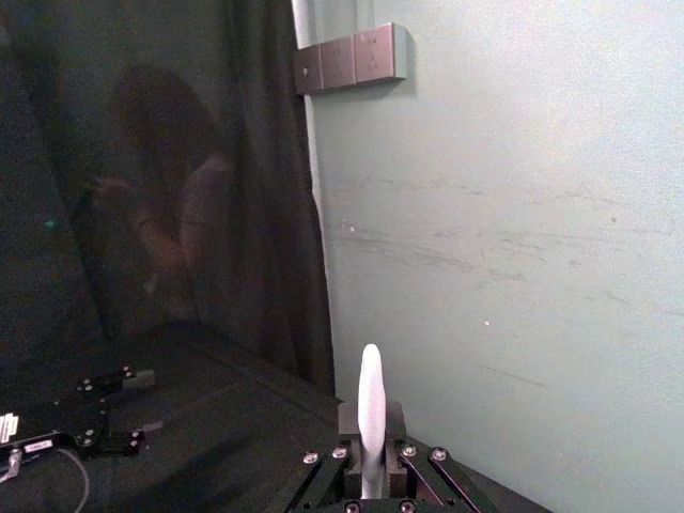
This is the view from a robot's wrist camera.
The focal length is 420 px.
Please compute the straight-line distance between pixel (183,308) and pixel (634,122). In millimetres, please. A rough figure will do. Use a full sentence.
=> The distance from pixel (183,308) to pixel (634,122) is 905 mm.
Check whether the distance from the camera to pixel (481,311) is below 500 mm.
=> No
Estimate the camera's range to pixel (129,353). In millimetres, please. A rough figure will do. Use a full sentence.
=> The estimated depth of pixel (129,353) from the camera is 828 mm.
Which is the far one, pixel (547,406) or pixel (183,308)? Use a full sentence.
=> Out of pixel (547,406) and pixel (183,308), the one further from the camera is pixel (183,308).
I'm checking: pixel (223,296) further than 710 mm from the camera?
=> Yes
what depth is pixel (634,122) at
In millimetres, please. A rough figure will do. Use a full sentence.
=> In camera coordinates, pixel (634,122) has a depth of 549 mm.
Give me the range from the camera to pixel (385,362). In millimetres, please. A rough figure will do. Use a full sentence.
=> The depth of pixel (385,362) is 979 mm.
